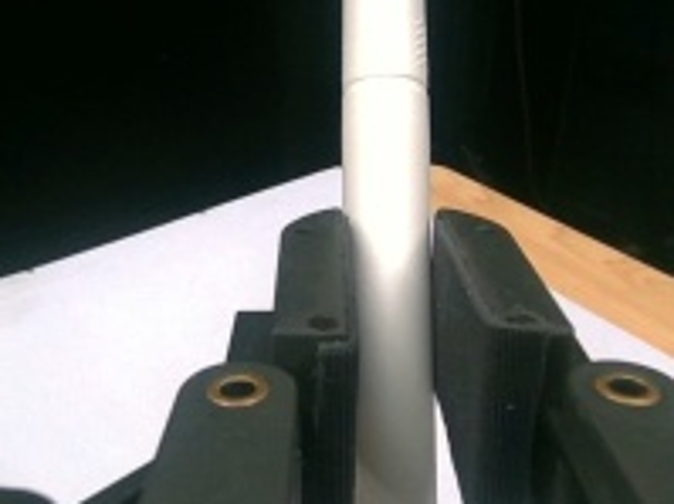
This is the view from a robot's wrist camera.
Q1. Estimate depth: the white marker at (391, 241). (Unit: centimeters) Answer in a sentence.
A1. The white marker at (391, 241) lies at roughly 9 cm from the camera.

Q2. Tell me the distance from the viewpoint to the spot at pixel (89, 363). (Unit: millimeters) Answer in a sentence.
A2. Looking through the camera, the spot at pixel (89, 363) is about 393 mm away.

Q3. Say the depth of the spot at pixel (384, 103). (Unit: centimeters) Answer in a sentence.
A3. The spot at pixel (384, 103) sits 9 cm from the camera.

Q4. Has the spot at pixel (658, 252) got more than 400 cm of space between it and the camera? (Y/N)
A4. N

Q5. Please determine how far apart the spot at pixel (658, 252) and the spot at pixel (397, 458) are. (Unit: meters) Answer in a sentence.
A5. The distance from the spot at pixel (658, 252) to the spot at pixel (397, 458) is 1.72 m.

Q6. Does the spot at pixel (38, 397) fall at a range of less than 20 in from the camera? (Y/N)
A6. Y

